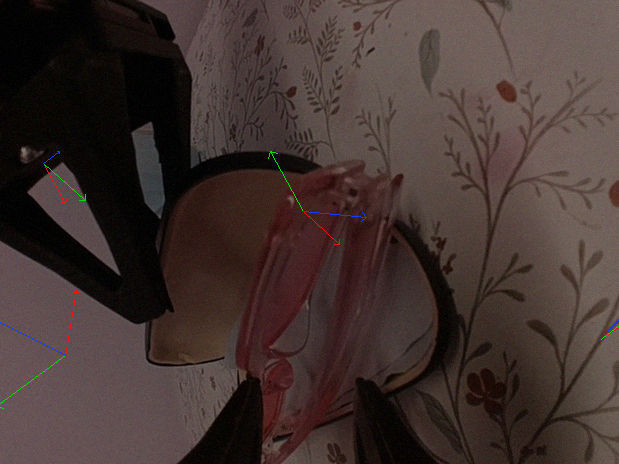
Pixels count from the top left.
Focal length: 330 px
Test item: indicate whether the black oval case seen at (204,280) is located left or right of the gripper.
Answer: I'd say left.
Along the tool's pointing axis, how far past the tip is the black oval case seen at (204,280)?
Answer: About 4.4 cm along the axis.
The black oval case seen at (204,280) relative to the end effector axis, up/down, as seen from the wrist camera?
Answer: Jog 1.3 cm up.
